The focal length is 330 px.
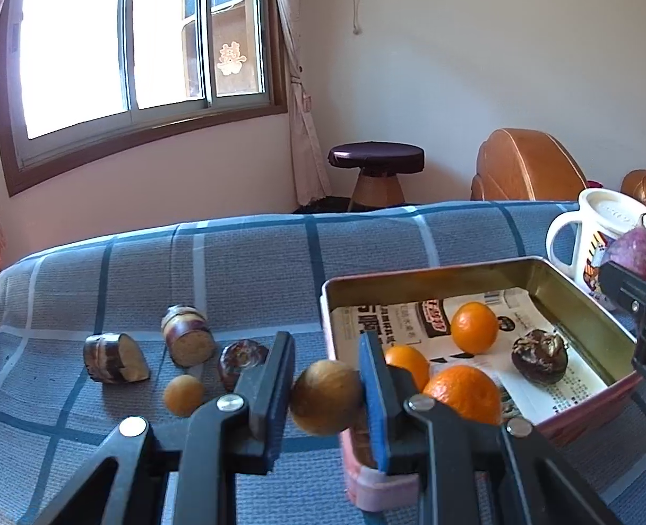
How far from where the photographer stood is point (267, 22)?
171.3cm

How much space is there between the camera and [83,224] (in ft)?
3.102

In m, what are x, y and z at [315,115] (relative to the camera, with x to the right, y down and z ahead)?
(-0.059, -1.138, 2.337)

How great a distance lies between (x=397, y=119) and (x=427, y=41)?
2.122ft

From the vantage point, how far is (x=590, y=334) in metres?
0.184

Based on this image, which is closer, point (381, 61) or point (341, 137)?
point (381, 61)

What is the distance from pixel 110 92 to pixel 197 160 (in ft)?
1.864

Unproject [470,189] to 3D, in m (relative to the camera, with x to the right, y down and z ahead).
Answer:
(1.095, -0.541, 2.205)

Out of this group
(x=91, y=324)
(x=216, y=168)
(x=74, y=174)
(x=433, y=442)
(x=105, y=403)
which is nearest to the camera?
(x=433, y=442)

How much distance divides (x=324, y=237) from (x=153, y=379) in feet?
0.613

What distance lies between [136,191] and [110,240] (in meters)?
1.059

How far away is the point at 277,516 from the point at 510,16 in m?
2.617

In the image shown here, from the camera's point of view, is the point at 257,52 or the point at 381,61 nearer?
the point at 257,52

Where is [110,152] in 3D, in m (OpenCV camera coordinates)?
(-0.809, -0.417, 0.992)

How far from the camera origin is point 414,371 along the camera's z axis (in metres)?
0.172

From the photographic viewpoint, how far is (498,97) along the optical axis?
1.804 metres

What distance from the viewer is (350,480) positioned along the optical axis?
12.0cm

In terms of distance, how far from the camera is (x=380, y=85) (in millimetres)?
2083

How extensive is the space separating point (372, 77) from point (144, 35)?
1.594 meters

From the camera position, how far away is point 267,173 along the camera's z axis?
2.032 m

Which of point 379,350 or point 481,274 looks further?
point 481,274

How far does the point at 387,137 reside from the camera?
225.6 centimetres

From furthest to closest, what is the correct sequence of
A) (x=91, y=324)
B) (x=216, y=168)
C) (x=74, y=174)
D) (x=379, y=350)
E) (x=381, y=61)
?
(x=381, y=61)
(x=216, y=168)
(x=74, y=174)
(x=91, y=324)
(x=379, y=350)
